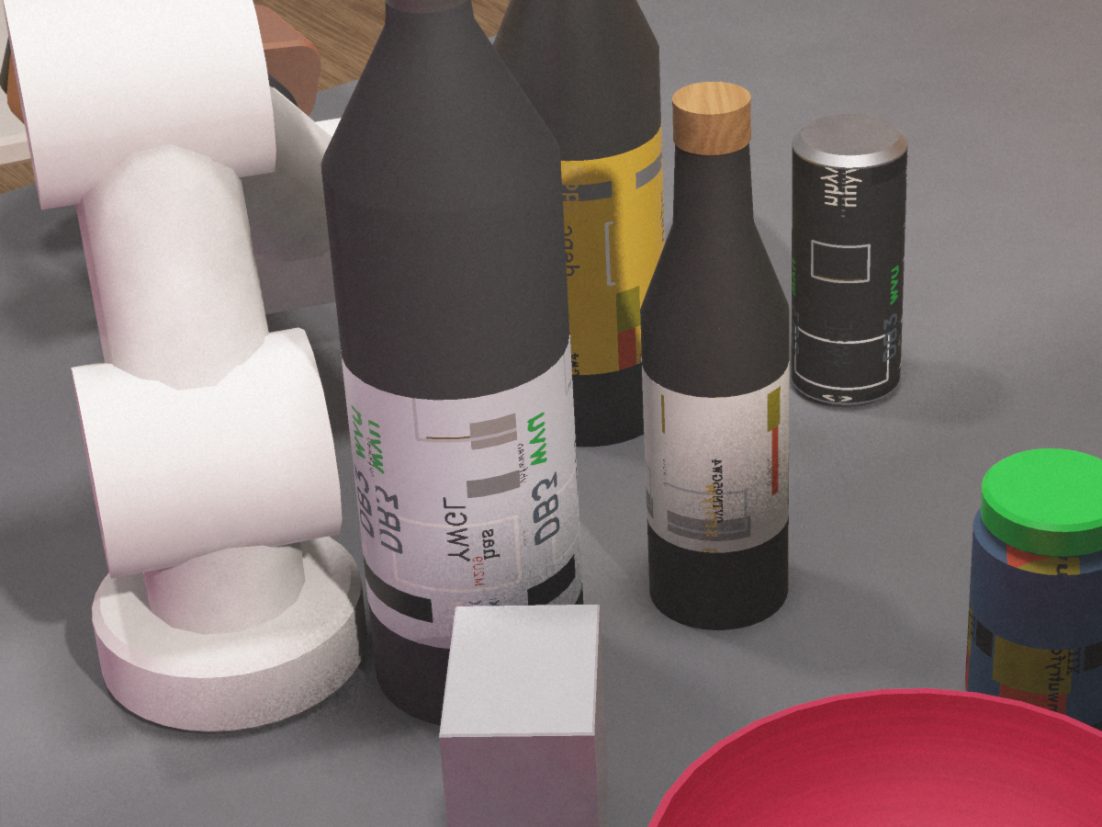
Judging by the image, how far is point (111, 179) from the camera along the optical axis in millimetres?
928

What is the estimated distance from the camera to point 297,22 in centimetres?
365.5

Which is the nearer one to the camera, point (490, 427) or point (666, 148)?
point (490, 427)

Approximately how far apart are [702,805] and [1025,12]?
2.779ft

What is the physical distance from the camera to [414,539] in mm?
926

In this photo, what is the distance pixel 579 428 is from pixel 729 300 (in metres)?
0.212

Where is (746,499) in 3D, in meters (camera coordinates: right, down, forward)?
(0.080, 0.035, 0.985)

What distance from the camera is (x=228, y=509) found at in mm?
932

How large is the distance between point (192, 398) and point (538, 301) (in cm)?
14.6

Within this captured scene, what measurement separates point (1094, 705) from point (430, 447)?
27.8 cm

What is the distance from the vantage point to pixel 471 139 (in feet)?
2.783

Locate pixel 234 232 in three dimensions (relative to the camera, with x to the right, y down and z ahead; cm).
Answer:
(-12.4, -7.1, 94.5)

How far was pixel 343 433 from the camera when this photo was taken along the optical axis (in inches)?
45.89

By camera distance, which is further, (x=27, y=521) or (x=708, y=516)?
(x=27, y=521)

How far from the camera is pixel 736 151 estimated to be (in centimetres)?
92.0

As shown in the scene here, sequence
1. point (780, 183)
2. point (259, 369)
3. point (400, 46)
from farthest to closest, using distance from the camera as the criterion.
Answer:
point (780, 183) > point (259, 369) > point (400, 46)

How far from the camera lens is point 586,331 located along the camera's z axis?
1.111m
